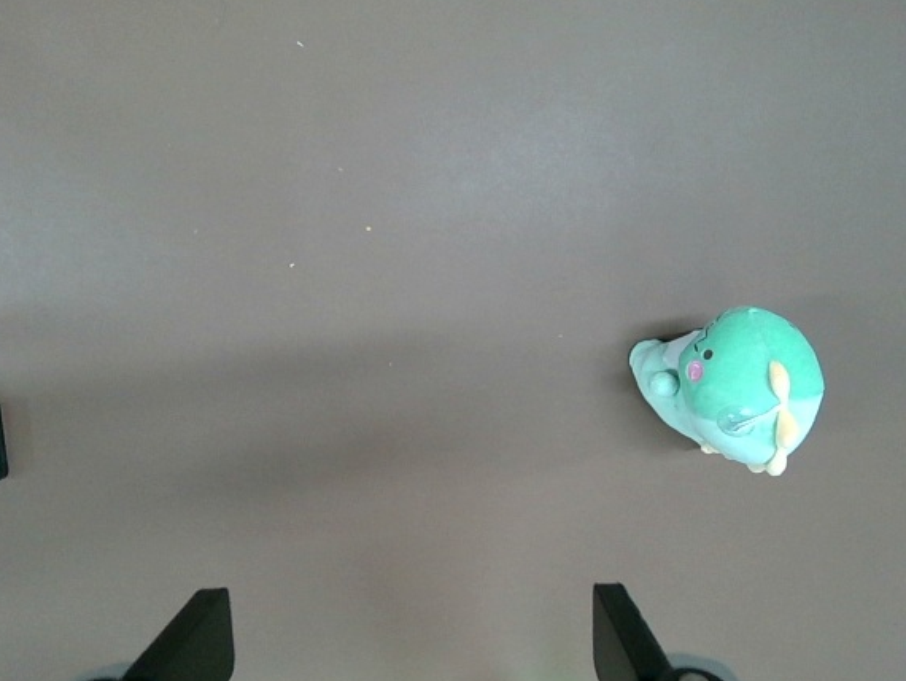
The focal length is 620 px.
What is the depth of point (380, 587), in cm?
67.9
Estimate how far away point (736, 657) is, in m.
0.699
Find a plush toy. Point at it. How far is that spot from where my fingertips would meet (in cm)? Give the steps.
Where the fingertips would meet: at (413, 597), depth: about 16.4 cm
Plush toy: at (738, 385), depth: about 45.6 cm
Ahead = object depth - fingertip depth = 45.6 - 16.4 = 29.2 cm
Right of the fingertips: about 22.2 cm
Down from the fingertips: about -5.0 cm
Distance = sqrt(ahead^2 + right^2 + down^2) = sqrt(29.2^2 + 22.2^2 + (-5.0)^2) = 37.0 cm
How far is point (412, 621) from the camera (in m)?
0.687
